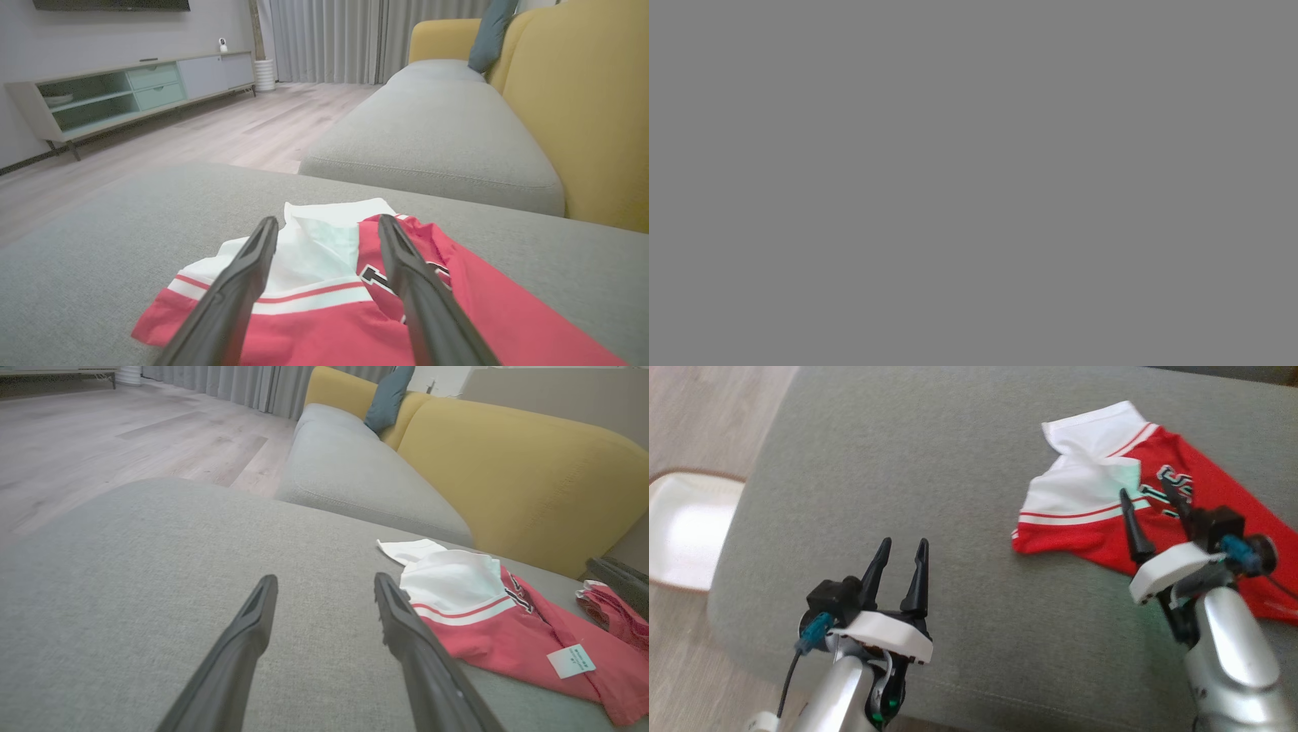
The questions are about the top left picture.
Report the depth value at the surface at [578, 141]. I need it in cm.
About 47.0cm.
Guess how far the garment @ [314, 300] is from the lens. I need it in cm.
18.1cm.
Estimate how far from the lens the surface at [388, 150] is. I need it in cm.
It's roughly 55.4cm from the lens.
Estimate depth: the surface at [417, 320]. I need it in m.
About 0.068m from the camera.
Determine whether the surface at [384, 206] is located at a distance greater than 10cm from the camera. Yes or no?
yes
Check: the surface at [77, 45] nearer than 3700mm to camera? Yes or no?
yes
